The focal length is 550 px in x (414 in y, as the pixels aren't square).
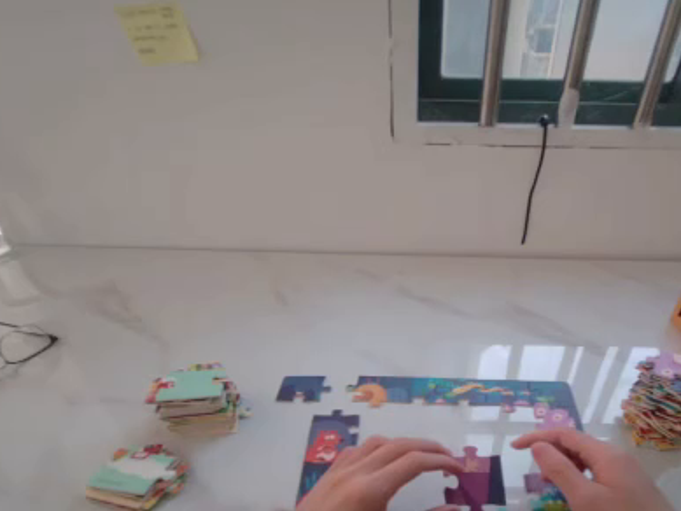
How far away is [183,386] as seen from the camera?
19.34 inches

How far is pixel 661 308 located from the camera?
2.236 feet

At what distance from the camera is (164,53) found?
2.575ft

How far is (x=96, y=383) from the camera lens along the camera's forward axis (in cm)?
61.5

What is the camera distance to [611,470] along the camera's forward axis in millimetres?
319

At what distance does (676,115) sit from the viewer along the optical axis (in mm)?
804

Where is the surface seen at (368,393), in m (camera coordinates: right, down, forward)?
(0.029, 0.190, 0.544)

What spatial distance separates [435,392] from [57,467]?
1.136 ft

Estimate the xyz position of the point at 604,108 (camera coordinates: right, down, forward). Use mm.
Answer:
(396, -289, 830)

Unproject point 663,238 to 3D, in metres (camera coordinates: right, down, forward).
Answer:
(0.487, -0.036, 0.783)

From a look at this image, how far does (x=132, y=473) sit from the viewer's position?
437 millimetres

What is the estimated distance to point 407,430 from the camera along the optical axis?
0.486m

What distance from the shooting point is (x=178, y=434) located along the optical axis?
0.498m
